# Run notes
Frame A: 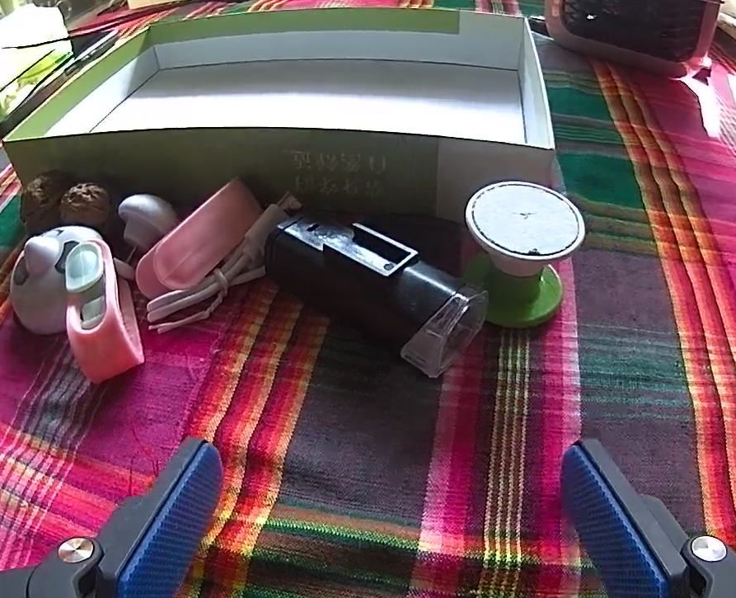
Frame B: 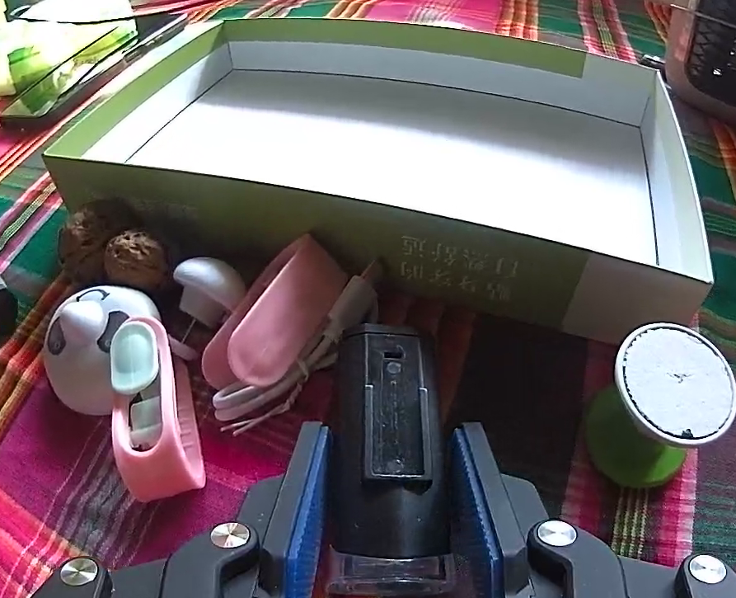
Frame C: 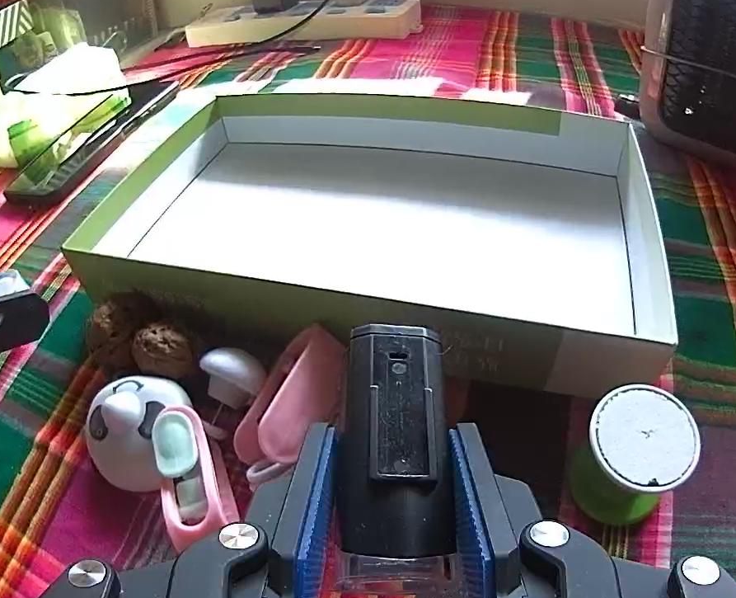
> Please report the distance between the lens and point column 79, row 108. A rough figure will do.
369 mm or so.
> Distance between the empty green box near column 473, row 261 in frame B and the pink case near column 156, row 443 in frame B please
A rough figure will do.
About 97 mm, straight-line.
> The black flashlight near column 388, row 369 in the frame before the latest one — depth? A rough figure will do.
Somewhere near 121 mm.
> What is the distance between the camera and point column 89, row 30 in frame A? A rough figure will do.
Maybe 450 mm.
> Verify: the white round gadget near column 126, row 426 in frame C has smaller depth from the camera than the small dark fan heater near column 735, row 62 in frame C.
Yes.
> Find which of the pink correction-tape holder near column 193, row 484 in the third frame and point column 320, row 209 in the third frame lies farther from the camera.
Looks like point column 320, row 209 in the third frame.
